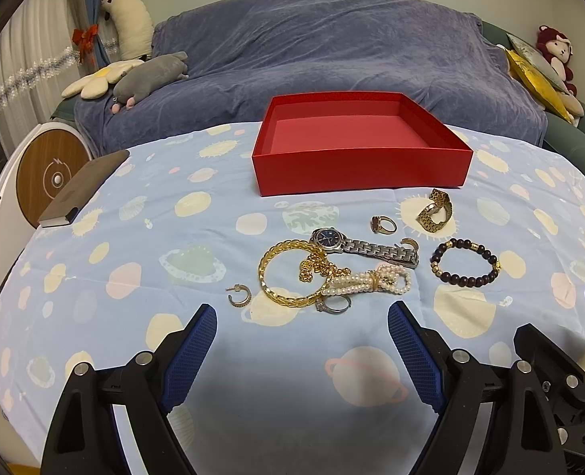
| range to point (205,65) | 1046 mm |
| the blue cover @ (342,53) z distance from camera | 899 mm |
| point (134,365) depth estimate | 64 mm |
| the gold watch @ (436,211) depth | 220 mm |
| deeper object, the silver watch @ (362,247) vs the empty red box @ (362,171) | the empty red box |
| distance the blue cover @ (342,53) to the light blue cloth @ (142,253) | 1164 mm |
| viewer distance to the light blue cloth @ (142,253) | 223 mm |
